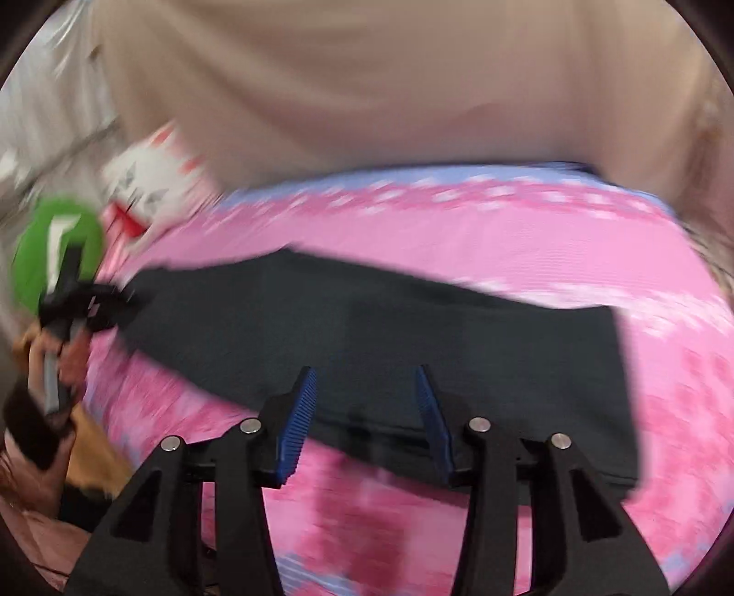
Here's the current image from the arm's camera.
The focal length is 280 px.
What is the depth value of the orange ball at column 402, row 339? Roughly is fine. no orange ball in this image
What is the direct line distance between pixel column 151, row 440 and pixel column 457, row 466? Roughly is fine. 256 millimetres
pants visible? yes
